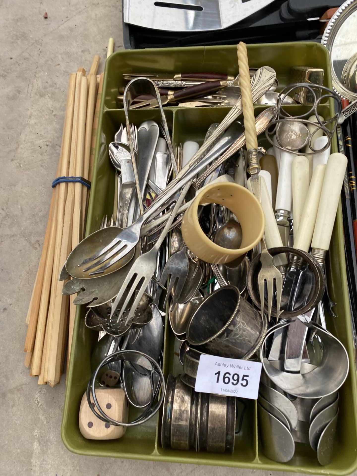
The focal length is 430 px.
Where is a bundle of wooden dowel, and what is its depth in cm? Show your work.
Position in the image: (64, 231)
Edges: (40, 381), (109, 41)
Span in the image = √((109 - 40)² + (381 - 41)²) = 347 px
Actual span ≈ 34.3 cm
Depth = focal length · actual span / span in the image = 430 · 34.3 / 347 = 42.5 cm
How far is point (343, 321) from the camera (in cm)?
34.4
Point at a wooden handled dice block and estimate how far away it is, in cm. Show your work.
Position in the image: (110, 408)
Edges: (87, 438), (122, 389)
Span in the image = √((122 - 87)² + (438 - 389)²) = 60 px
Actual span ≈ 4.9 cm
Depth = focal length · actual span / span in the image = 430 · 4.9 / 60 = 35.1 cm
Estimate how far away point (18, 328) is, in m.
0.436
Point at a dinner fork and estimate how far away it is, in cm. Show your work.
Position in the image: (144, 269)
Edges: (117, 322), (190, 181)
Span in the image = √((190 - 117)² + (322 - 181)²) = 159 px
Actual span ≈ 12.6 cm
Depth = focal length · actual span / span in the image = 430 · 12.6 / 159 = 34.1 cm
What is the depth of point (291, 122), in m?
0.390
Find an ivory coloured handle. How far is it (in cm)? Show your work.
Position in the image: (329, 201)
Edges: (319, 247), (339, 153)
Span in the image = √((339 - 319)² + (247 - 153)²) = 96 px
Actual span ≈ 7.9 cm
Depth = focal length · actual span / span in the image = 430 · 7.9 / 96 = 35.4 cm
